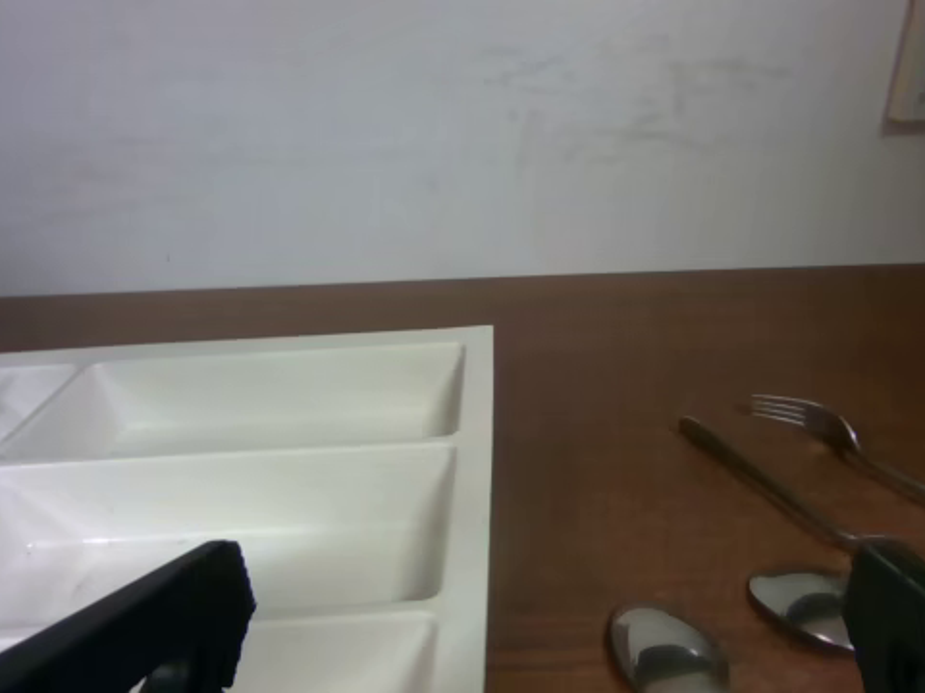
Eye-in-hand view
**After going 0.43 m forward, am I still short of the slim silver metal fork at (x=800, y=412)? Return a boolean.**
False

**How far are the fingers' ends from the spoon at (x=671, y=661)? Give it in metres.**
0.204

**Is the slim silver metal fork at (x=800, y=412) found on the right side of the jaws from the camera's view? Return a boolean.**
True

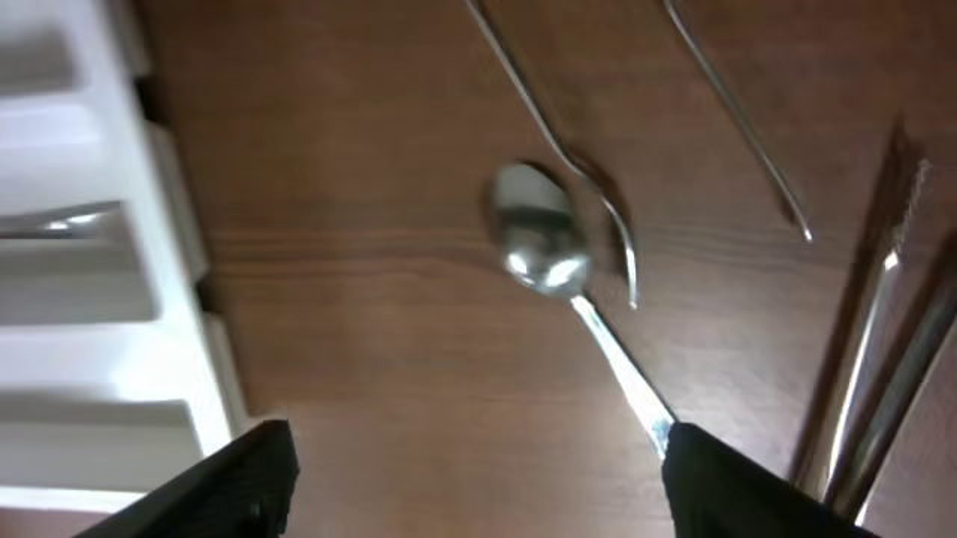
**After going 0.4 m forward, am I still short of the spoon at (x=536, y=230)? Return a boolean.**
False

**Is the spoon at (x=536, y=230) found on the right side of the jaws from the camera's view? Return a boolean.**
True

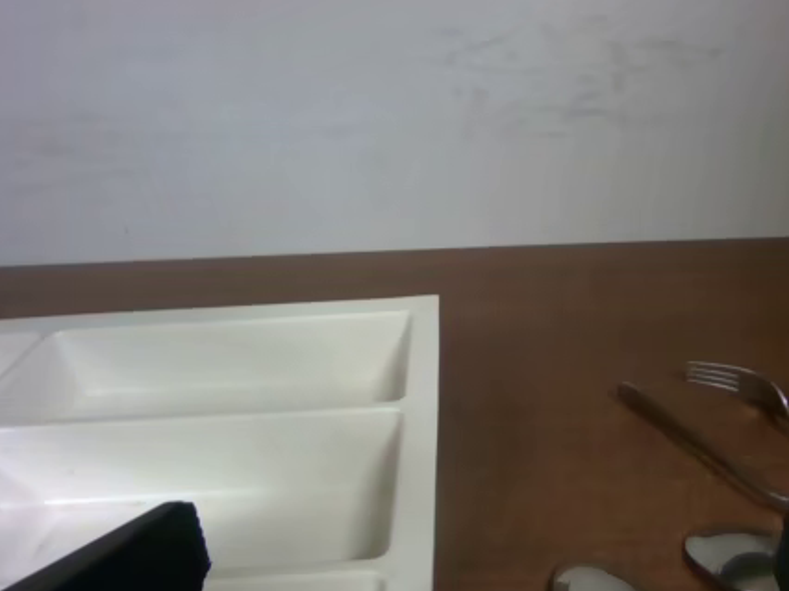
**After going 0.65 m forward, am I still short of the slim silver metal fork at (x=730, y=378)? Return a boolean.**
False

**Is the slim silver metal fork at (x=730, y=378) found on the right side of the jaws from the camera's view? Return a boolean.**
True

